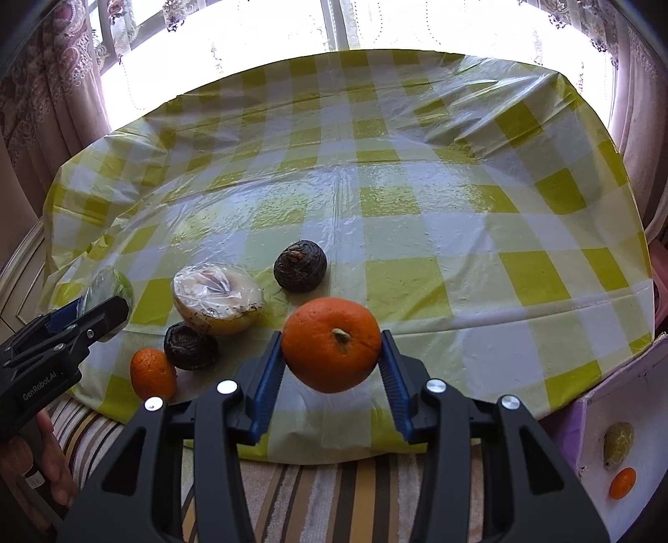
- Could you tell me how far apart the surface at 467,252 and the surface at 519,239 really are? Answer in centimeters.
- 6.3 cm.
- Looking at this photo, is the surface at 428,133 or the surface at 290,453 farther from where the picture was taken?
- The surface at 428,133.
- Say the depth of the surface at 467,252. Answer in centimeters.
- 18.8 cm.
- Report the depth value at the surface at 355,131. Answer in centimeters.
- 38.7 cm.
